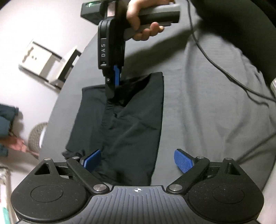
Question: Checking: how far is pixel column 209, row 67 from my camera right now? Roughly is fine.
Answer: 16cm

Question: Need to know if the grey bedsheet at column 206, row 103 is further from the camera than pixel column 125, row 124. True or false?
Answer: false

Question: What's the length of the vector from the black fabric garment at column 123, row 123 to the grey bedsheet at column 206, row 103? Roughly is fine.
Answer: 13cm

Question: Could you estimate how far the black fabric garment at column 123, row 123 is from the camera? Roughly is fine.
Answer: 21cm

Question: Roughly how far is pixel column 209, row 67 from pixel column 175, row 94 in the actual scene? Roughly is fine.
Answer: 7cm

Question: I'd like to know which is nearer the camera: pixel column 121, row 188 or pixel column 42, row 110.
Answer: pixel column 121, row 188

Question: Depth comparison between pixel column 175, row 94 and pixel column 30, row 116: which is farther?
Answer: pixel column 30, row 116

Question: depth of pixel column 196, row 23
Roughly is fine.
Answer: 21cm

